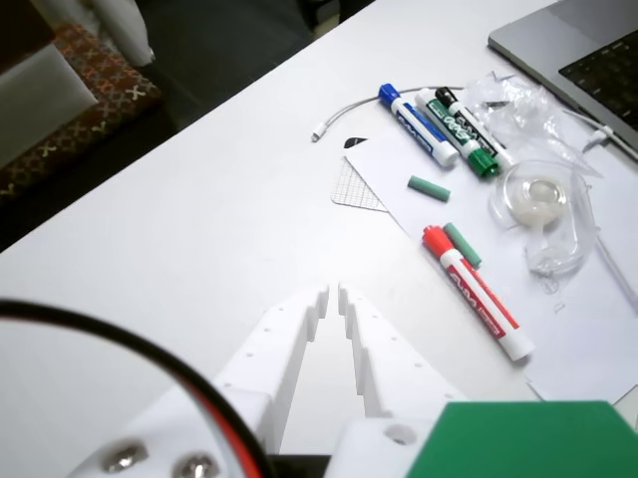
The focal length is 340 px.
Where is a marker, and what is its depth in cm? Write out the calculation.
Pixel: (485, 304)
Opposite edges: (466, 299), (485, 284)
Apparent span = √((485 − 466)² + (299 − 284)²) = 24 px
Real span ≈ 1.8 cm
Distance from the camera = focal length × real span ÷ apparent span = 340 × 1.8 ÷ 24 = 25.5 cm
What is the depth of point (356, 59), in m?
0.428
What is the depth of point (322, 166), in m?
0.359
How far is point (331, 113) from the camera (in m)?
0.391
